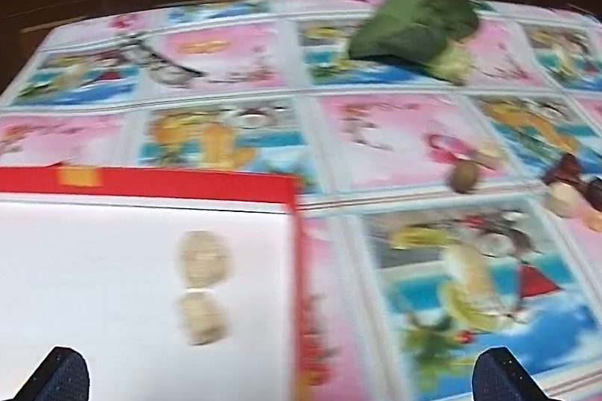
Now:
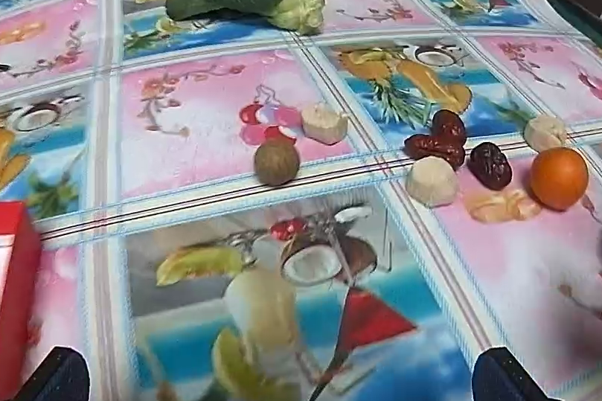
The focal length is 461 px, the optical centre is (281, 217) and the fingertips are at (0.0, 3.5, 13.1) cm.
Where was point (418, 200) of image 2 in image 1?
[554, 212]
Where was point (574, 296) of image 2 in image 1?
out of view
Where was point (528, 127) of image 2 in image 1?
out of view
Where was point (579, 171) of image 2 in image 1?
out of view
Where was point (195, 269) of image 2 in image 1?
[417, 240]
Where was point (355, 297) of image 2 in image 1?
[524, 267]
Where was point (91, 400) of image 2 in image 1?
[356, 322]
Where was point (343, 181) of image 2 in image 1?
[505, 194]
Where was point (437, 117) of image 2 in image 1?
[564, 157]
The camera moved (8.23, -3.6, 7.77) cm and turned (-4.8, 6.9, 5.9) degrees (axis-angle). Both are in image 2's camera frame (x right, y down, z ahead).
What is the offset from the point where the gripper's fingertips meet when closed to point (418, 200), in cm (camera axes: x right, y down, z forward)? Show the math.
In image 1: (554, 212)
Lens distortion: too large to triangulate
Depth by eye ≈ 20.7 cm
Right of the camera ≈ 6.4 cm
Down from the camera ≈ -0.8 cm
From the fingertips = (right, down, depth) - fingertips = (6.4, -0.8, 20.7) - (0.0, 3.5, 13.1) = (6.4, -4.3, 7.6) cm
Between the fingers? no
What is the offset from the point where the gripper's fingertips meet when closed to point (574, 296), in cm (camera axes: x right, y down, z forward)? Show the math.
In image 1: out of view, so can't triangulate
Depth by eye ≈ 17.4 cm
Right of the camera ≈ 13.1 cm
Down from the camera ≈ 3.5 cm
From the fingertips = (right, down, depth) - fingertips = (13.1, 3.5, 17.4) - (0.0, 3.5, 13.1) = (13.1, 0.0, 4.3) cm
Between the fingers? no
